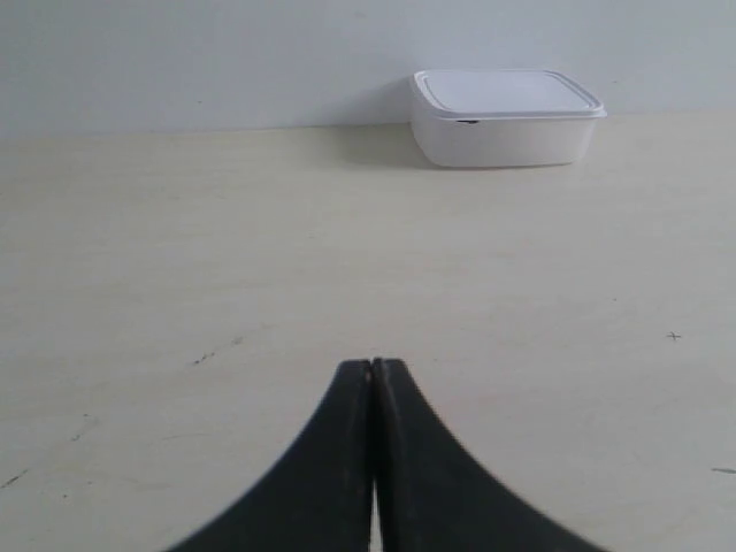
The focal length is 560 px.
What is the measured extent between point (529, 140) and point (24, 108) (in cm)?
51.7

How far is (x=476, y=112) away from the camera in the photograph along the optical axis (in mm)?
549

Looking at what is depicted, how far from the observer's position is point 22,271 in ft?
1.384

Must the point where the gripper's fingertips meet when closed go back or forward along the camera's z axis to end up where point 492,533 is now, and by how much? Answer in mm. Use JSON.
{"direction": "back", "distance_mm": 59}

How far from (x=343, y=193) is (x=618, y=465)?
0.324 metres

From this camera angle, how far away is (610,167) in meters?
0.606

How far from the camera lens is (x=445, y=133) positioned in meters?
0.558

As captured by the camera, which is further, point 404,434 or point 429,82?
point 429,82

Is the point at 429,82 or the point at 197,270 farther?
the point at 429,82

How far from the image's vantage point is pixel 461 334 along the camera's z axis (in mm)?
386

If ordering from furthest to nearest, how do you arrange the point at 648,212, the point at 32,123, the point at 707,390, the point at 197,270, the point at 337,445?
1. the point at 32,123
2. the point at 648,212
3. the point at 197,270
4. the point at 707,390
5. the point at 337,445

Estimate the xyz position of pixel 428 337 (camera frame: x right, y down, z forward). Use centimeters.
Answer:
(4.2, 5.9, 38.3)

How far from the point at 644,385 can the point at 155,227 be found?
38.4 centimetres

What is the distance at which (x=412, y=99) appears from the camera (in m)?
0.634

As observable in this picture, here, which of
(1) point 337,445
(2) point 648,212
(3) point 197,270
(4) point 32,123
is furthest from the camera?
(4) point 32,123

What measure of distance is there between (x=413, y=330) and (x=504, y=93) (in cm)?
32.2

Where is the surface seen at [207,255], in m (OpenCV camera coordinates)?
(-0.125, 0.004, 0.447)

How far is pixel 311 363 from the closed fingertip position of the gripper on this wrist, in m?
0.246

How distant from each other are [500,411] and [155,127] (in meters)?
0.483

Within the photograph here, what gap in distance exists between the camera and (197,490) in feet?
0.941

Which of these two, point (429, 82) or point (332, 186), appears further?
point (429, 82)

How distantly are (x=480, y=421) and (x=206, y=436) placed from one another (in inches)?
6.07

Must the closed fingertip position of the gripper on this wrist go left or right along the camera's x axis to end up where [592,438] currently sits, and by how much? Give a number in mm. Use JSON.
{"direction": "right", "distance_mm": 126}

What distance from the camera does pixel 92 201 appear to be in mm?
504

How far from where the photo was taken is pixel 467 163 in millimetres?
583

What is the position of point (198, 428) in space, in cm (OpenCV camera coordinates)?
(-9.3, 9.9, 31.7)

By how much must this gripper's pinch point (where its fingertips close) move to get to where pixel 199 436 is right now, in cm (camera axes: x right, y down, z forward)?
(-9.3, 7.0, 19.3)
